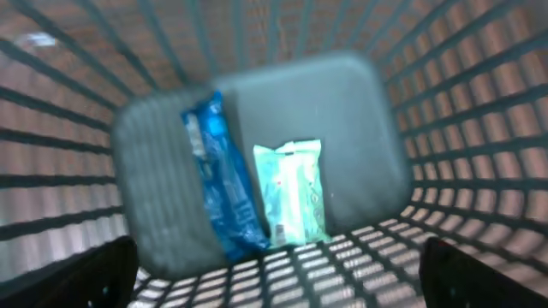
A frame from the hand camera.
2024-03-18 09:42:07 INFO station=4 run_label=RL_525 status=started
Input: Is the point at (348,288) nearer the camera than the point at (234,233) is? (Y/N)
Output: Y
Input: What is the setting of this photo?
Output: The camera is looking down into a dark basket or bin with slatted sides and a flat grey bottom.
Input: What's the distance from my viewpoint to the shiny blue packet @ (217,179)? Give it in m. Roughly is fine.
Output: 0.33 metres
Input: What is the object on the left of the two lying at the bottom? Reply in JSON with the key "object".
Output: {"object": "long dark blue packet"}
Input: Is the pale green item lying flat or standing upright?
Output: It is lying flat.
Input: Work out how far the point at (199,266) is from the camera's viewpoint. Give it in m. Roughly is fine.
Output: 0.33 metres
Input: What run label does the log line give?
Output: RL_525
